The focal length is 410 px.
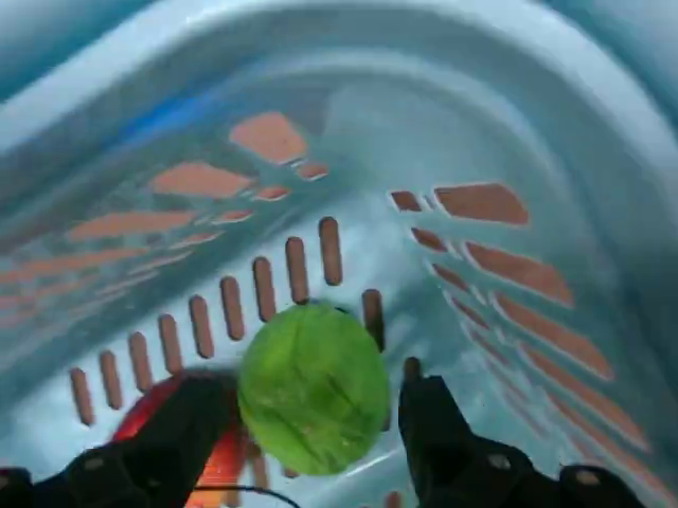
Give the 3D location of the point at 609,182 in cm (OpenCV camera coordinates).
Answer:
(3.7, -1.1, 5.6)

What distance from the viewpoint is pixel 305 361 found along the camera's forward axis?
170mm

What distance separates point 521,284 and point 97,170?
0.320ft

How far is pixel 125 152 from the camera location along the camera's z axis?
6.4cm

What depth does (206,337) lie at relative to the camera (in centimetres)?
23.7

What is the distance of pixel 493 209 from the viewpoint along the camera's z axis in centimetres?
9.5

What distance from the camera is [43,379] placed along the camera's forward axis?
242 mm

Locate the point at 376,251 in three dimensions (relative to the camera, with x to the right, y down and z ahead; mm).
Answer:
(19, -4, 226)

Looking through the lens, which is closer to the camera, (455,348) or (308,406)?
(308,406)

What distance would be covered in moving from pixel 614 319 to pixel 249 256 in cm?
18.4

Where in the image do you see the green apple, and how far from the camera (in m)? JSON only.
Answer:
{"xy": [314, 389], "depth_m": 0.167}

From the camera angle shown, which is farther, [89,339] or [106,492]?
[89,339]

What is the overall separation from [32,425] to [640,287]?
1.026 feet

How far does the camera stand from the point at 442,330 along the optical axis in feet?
0.766

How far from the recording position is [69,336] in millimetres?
237

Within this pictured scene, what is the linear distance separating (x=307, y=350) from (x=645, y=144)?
0.469 feet

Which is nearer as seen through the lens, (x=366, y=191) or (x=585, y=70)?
(x=585, y=70)

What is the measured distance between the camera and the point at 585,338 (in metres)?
0.090
